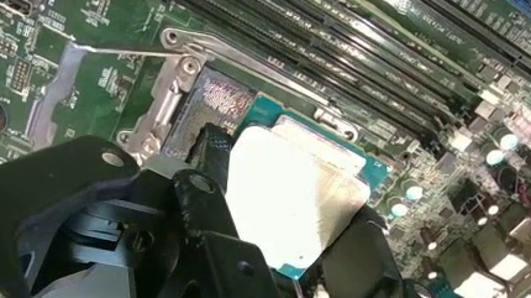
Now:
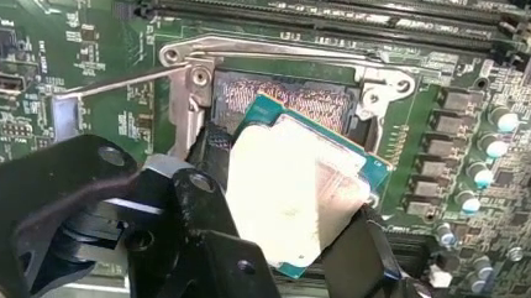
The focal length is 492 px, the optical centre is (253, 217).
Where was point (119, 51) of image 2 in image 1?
[126, 15]
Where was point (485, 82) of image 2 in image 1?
[409, 156]
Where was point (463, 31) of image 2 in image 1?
[407, 112]
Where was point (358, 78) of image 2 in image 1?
[317, 116]
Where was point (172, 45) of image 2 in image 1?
[175, 29]
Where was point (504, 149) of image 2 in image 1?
[404, 211]
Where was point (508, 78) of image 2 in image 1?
[426, 159]
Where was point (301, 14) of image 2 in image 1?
[291, 49]
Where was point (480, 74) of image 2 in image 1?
[407, 149]
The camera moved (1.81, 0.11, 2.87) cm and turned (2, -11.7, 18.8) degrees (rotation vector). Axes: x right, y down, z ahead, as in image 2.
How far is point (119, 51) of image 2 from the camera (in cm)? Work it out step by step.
In image 1: (126, 15)
Lens distortion: small
With the camera's turn undone = (126, 15) rotated by (-2, 11.7, -18.8) degrees = (177, 75)
Shift in x = 177 − 119 = 58 px
Pixels from centre = 177 − 253 = -76 px
Depth = (focal length × move right − pixels from centre × move ahead) ÷ shift = (492 × 1.81 − (-76) × 2.87) ÷ 58 = (890.52 − (-218.12)) ÷ 58 = 1108.64 ÷ 58 = 19.1 cm
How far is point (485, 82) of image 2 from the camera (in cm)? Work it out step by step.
In image 1: (409, 156)
Lens distortion: small
With the camera's turn undone = (409, 156) rotated by (-2, 11.7, -18.8) degrees = (497, 101)
Shift in y = 101 − 82 = 19 px
Pixels from centre = 101 − 217 = -116 px
Depth = (focal length × move down − pixels from centre × move ahead) ÷ shift = (492 × 0.11 − (-116) × 2.87) ÷ 19 = (54.12 − (-332.92)) ÷ 19 = 387.04 ÷ 19 = 20.4 cm
